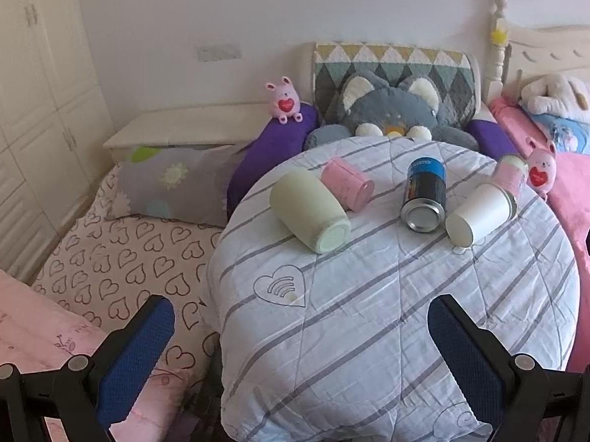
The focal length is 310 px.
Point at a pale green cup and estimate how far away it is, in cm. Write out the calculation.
Location: (308, 212)
Edges: (280, 178), (339, 246)
Size in the image = √((339 - 280)² + (246 - 178)²) = 90 px
Physical size ≈ 12.4 cm
Distance from the camera = focal length · physical size / size in the image = 310 · 12.4 / 90 = 42.7 cm
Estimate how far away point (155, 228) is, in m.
1.133
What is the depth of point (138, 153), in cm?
128.5
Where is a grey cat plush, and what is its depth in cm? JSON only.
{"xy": [387, 110], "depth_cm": 102.8}
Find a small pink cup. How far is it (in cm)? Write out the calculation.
Location: (349, 184)
Edges: (326, 163), (366, 203)
Size in the image = √((366 - 326)² + (203 - 163)²) = 57 px
Physical size ≈ 8.6 cm
Distance from the camera = focal length · physical size / size in the image = 310 · 8.6 / 57 = 46.8 cm
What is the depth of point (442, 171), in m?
0.447
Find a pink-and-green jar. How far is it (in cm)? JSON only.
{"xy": [510, 176], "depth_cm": 40.5}
